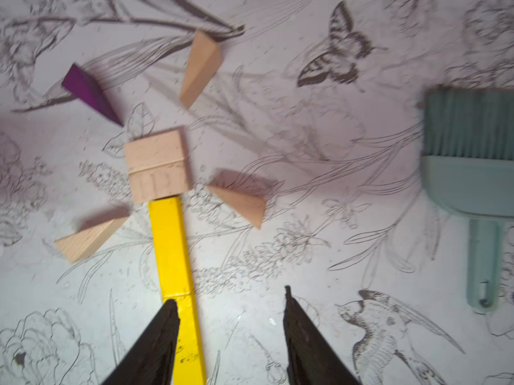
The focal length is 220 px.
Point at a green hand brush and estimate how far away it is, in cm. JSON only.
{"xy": [481, 159], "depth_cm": 20.3}
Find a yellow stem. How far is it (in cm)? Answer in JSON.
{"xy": [172, 246], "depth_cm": 21.6}
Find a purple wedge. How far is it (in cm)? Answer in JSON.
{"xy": [91, 93], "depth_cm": 20.9}
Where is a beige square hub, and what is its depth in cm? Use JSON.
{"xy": [157, 164], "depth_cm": 21.9}
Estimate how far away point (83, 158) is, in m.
0.240
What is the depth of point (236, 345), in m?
0.226
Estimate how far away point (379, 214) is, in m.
0.218
